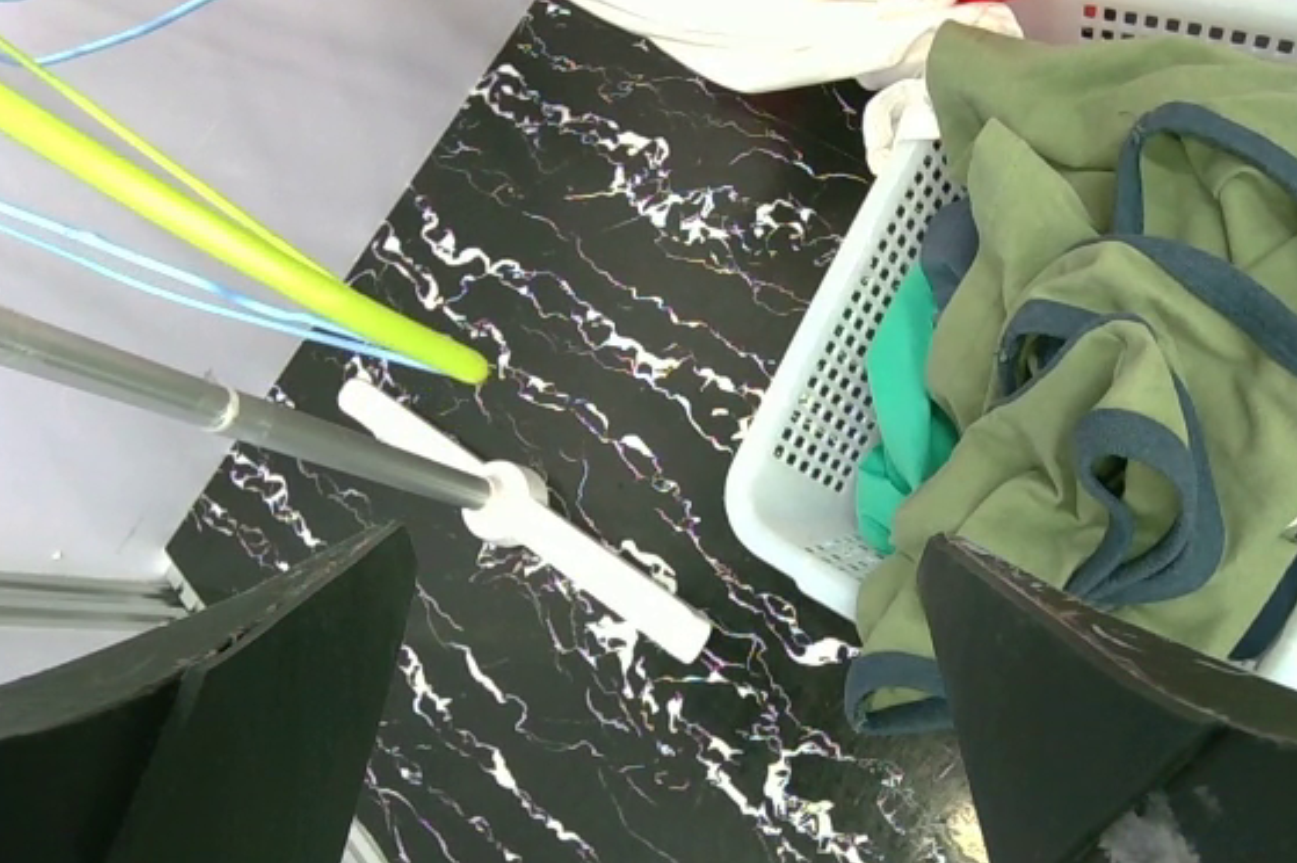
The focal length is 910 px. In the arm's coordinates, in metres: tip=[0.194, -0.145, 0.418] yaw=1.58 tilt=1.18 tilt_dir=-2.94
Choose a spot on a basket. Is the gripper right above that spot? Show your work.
Basket: pixel (790, 492)
Where the gripper would land: (972, 646)
Error right in the image ≈ -0.081 m
Error up in the image ≈ 0.080 m
Image right, in the arm's axes = (cos(yaw), sin(yaw)) = (cos(1.58), sin(1.58)) = (-0.009, 1.000)
Image up, in the arm's axes = (-sin(yaw), cos(yaw)) = (-1.000, -0.009)
Move = error right * image right + error up * image up = -0.081 * (-0.009, 1.000) + 0.080 * (-1.000, -0.009) = (-0.079, -0.082) m
New position = tip + move = (0.194, -0.145) + (-0.079, -0.082) = (0.115, -0.227) m
Length of the move = sqrt((-0.079)^2 + (-0.082)^2) = 0.114 m
Lined up (within 0.02 m)? 0.114 >= 0.02, so no
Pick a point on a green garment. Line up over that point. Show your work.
Green garment: pixel (1267, 367)
Where the gripper would land: (972, 646)
Error right in the image ≈ 0.132 m
Error up in the image ≈ 0.089 m
Image right, in the arm's axes = (cos(yaw), sin(yaw)) = (cos(1.58), sin(1.58)) = (-0.009, 1.000)
Image up, in the arm's axes = (-sin(yaw), cos(yaw)) = (-1.000, -0.009)
Move = error right * image right + error up * image up = 0.132 * (-0.009, 1.000) + 0.089 * (-1.000, -0.009) = (-0.090, 0.131) m
New position = tip + move = (0.194, -0.145) + (-0.090, 0.131) = (0.104, -0.014) m
Length of the move = sqrt((-0.090)^2 + 0.131^2) = 0.159 m
Lined up before moving (within 0.02 m)? 0.159 >= 0.02, so no
